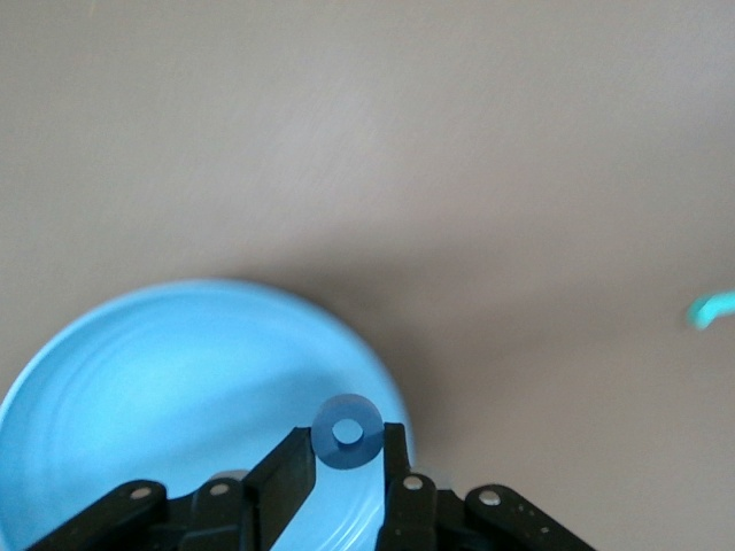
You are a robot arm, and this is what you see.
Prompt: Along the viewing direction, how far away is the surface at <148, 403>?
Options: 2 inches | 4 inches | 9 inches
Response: 9 inches

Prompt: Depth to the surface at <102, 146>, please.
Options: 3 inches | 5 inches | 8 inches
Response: 8 inches

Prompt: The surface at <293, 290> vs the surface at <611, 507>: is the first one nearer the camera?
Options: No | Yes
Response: Yes

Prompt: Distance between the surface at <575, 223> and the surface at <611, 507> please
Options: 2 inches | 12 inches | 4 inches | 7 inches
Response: 7 inches

